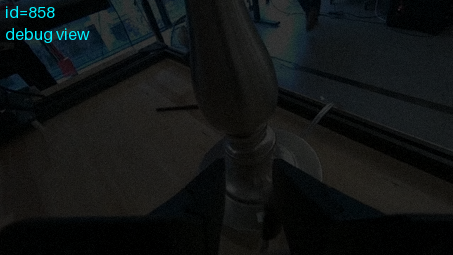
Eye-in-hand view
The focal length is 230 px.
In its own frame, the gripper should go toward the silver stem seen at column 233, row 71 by 1 cm left and 4 cm up.
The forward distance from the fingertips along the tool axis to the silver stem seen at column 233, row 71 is 4 cm.
